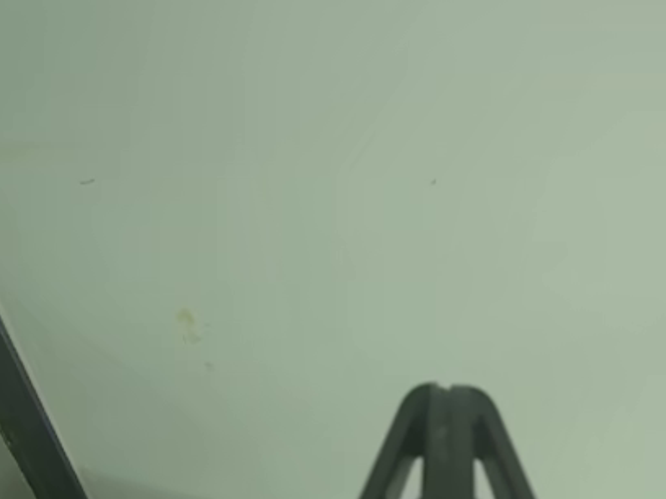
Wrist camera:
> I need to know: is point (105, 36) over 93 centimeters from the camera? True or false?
false
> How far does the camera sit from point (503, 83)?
54 centimeters
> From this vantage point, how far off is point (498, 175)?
56 centimeters
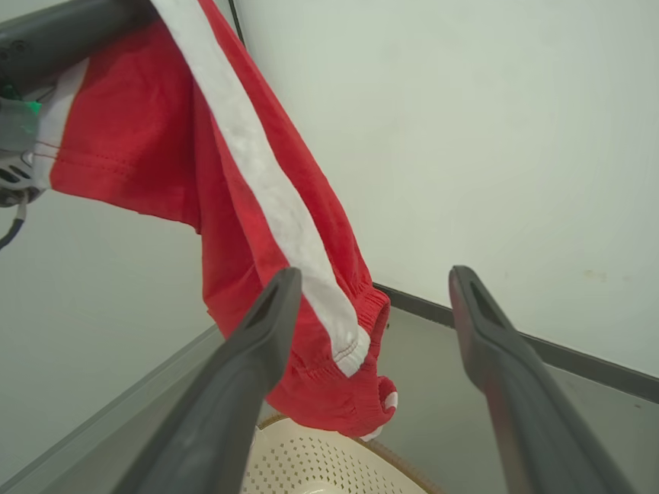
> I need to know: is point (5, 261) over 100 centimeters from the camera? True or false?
false
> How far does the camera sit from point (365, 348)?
18 centimeters
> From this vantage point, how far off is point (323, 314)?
16 centimeters
